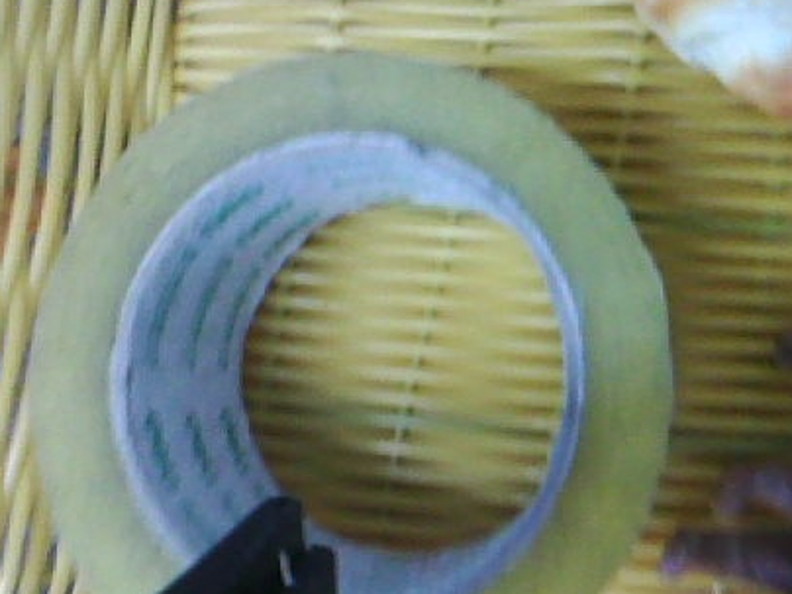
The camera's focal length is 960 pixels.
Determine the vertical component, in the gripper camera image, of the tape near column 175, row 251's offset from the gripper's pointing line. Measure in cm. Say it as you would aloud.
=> Up: two centimetres
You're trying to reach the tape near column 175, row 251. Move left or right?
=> Left
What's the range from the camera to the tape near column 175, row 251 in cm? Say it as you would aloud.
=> Seventeen centimetres
